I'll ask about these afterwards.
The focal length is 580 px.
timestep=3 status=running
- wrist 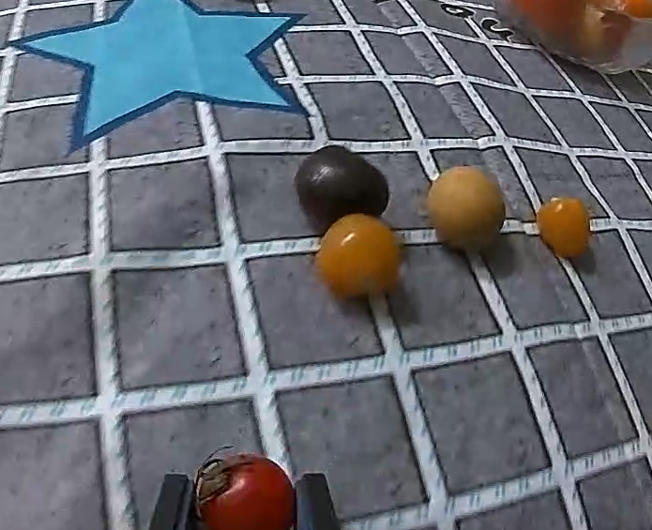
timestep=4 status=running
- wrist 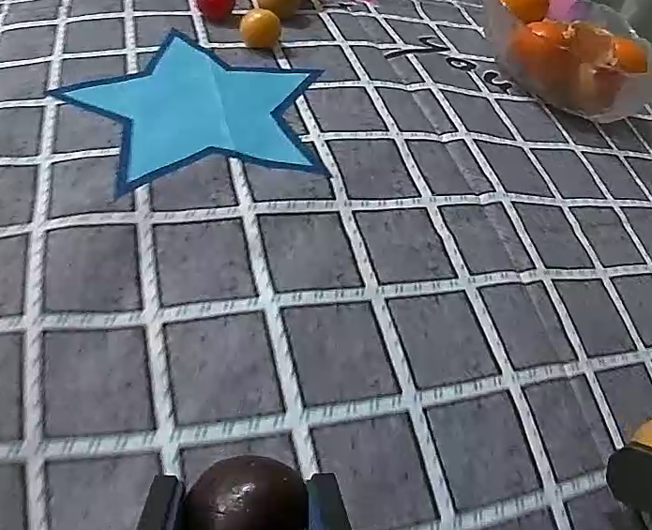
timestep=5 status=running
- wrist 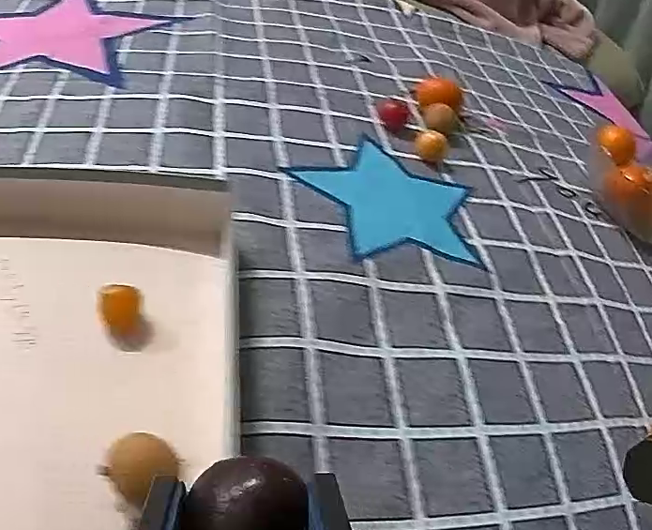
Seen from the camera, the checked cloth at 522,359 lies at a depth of 0.292 meters.
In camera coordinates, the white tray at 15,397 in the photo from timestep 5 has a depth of 0.203 meters.
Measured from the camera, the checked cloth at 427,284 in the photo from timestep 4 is 0.215 meters away.
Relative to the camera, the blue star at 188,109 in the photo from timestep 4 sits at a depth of 0.254 meters.
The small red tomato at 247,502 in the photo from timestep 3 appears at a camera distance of 0.104 meters.
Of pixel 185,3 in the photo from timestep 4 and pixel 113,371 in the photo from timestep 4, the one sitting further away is pixel 185,3 in the photo from timestep 4.
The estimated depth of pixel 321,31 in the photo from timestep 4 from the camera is 0.326 meters.
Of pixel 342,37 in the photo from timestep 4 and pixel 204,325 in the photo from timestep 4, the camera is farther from pixel 342,37 in the photo from timestep 4.
